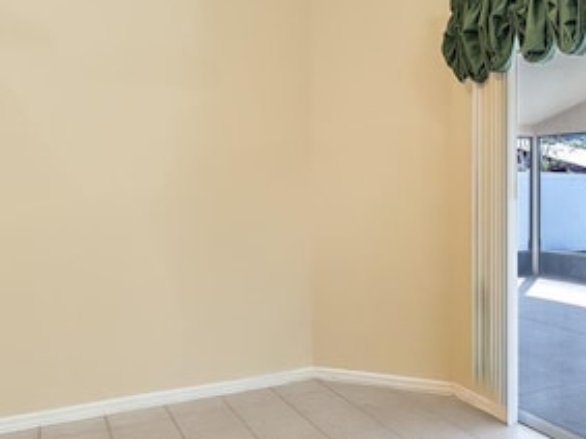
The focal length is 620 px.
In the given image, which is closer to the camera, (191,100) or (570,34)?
(570,34)

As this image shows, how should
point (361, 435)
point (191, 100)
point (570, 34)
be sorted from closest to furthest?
point (570, 34)
point (361, 435)
point (191, 100)

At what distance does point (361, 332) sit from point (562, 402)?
1.42 meters

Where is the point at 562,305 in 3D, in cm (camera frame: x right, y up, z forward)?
(156, -50, 337)

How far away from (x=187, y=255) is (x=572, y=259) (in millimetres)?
2393

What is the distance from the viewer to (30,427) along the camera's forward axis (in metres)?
3.85

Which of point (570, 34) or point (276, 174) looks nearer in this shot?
point (570, 34)

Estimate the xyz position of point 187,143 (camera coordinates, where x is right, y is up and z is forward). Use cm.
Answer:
(-64, 49, 411)

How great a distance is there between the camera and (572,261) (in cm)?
320

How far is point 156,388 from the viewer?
163 inches

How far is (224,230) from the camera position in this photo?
424cm

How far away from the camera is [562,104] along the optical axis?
3.18 m

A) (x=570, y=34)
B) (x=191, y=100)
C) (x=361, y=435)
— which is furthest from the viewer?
(x=191, y=100)

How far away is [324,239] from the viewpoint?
14.4 feet

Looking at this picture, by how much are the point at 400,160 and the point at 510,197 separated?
885 millimetres

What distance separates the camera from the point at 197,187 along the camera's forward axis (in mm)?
4150

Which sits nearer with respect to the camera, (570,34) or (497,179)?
(570,34)

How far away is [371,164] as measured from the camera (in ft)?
13.7

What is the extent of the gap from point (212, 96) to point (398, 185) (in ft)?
4.45

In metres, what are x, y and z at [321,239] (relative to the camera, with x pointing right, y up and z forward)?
(0.23, -0.14, 4.40)

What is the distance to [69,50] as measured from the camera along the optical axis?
3.84 metres

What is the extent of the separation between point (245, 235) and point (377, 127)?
116 cm

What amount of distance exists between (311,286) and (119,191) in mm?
1431
